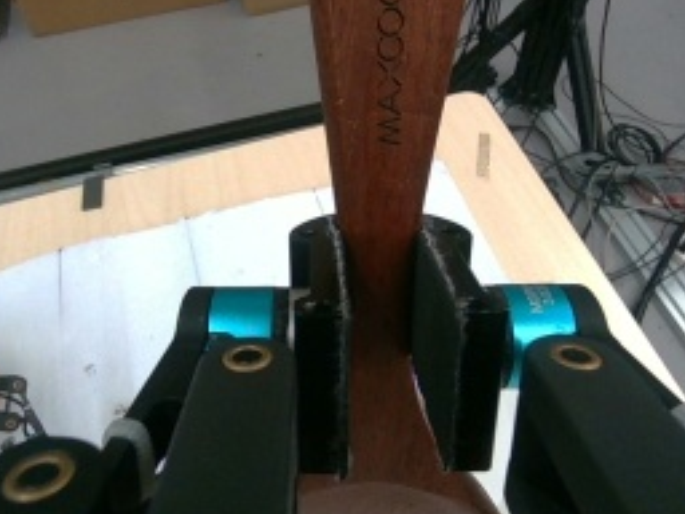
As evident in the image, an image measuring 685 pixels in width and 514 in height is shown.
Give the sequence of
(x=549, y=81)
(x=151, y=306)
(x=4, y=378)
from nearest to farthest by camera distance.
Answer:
(x=4, y=378)
(x=151, y=306)
(x=549, y=81)

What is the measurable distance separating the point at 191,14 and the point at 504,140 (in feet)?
4.71

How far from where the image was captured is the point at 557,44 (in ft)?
4.25

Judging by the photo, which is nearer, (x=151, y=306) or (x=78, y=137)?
(x=151, y=306)

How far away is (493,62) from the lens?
151.2 centimetres

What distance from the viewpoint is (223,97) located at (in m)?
1.54

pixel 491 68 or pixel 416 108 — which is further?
pixel 491 68

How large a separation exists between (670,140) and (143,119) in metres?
1.31

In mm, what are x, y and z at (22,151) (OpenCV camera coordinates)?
(-831, -275, 1461)

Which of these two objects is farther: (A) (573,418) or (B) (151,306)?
(B) (151,306)

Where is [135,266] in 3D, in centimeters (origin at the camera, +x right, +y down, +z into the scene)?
(-19.0, 0.8, 52.3)

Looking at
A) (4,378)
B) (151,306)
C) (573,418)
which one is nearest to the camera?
(573,418)

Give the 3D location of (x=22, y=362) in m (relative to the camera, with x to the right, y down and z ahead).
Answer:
(-0.267, 0.088, 0.474)

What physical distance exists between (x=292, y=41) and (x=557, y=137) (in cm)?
77.7

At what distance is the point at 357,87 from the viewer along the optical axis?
7.4 centimetres

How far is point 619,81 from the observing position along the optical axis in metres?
1.53

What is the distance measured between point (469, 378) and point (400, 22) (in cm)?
4.5

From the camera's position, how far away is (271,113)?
1.50 m

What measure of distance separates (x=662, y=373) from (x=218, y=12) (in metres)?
1.65

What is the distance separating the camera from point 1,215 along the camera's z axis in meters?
0.58

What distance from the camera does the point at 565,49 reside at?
1.30m

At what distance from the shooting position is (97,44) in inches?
66.34

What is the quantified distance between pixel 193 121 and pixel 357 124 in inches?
59.31
